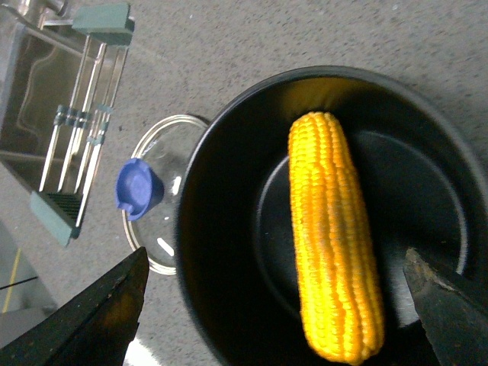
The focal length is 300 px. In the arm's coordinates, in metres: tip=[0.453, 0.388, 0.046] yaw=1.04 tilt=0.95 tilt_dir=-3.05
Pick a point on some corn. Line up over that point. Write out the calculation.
Corn: pixel (331, 236)
Where the gripper would land: (366, 252)
Offset right in the picture ≈ -0.017 m
Offset up in the picture ≈ 0.010 m
Picture right, in the arm's axes = (cos(yaw), sin(yaw)) = (cos(1.04), sin(1.04)) = (0.506, 0.862)
Picture up, in the arm's axes = (-sin(yaw), cos(yaw)) = (-0.862, 0.506)
Move = offset right × picture right + offset up × picture up = -0.017 × (0.506, 0.862) + 0.010 × (-0.862, 0.506) = (-0.017, -0.010) m
Goal = tip + move = (0.453, 0.388) + (-0.017, -0.010) = (0.436, 0.378) m
Length of the move = √((-0.017)² + (-0.010)²) = 0.01972 m
Lined up already (within 0.02 m)? 0.01972 < 0.02, so yes
